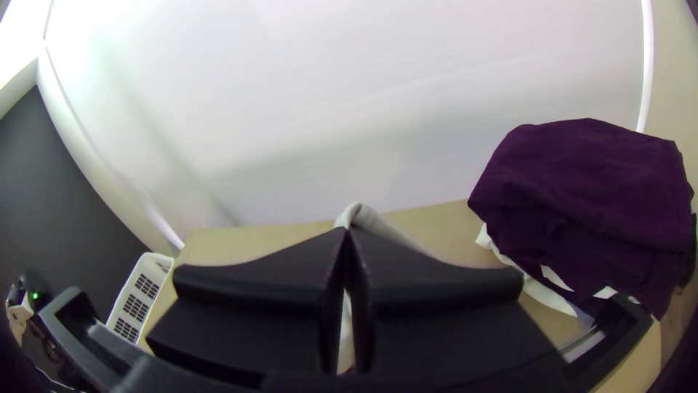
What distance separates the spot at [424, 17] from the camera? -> 33.8 cm.
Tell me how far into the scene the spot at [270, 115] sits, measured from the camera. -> 52.2 cm.
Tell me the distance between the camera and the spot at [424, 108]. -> 45.2 cm.
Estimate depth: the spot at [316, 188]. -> 62.9 cm.
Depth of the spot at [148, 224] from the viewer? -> 100.2 cm.
